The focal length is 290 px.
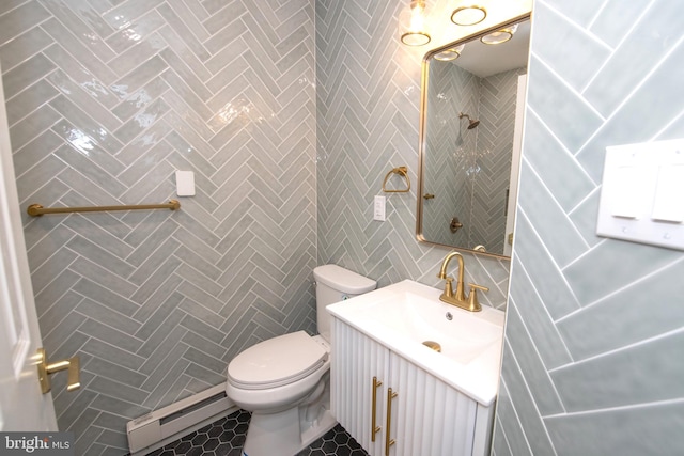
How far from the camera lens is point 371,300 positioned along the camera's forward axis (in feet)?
3.99

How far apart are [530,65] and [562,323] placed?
1.51ft

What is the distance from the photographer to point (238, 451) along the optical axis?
1493mm

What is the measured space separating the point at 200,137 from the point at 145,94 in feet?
0.91

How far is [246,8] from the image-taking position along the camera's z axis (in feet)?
5.13

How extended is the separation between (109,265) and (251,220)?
687mm

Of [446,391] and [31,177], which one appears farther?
[31,177]

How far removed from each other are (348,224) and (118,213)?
44.6 inches

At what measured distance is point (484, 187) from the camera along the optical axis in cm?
115

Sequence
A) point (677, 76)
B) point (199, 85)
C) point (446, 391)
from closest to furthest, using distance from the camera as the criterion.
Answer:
1. point (677, 76)
2. point (446, 391)
3. point (199, 85)

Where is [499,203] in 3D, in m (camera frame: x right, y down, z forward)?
(0.59, -0.09, 1.11)

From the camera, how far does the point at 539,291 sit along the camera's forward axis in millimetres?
544

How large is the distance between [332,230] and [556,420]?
145 centimetres

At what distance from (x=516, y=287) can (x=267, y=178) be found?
1.47 metres

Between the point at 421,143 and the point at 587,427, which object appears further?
the point at 421,143

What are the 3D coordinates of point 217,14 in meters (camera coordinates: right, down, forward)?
(-0.63, -1.07, 1.48)

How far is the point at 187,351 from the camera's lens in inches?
62.9

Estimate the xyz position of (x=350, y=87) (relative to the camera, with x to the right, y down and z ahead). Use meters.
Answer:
(0.04, -0.78, 1.62)

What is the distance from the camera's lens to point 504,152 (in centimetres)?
107

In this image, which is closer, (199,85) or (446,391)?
(446,391)

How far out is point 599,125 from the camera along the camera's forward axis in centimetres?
44

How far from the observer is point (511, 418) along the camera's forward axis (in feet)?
2.05

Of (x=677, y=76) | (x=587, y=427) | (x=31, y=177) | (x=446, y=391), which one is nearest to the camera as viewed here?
(x=677, y=76)
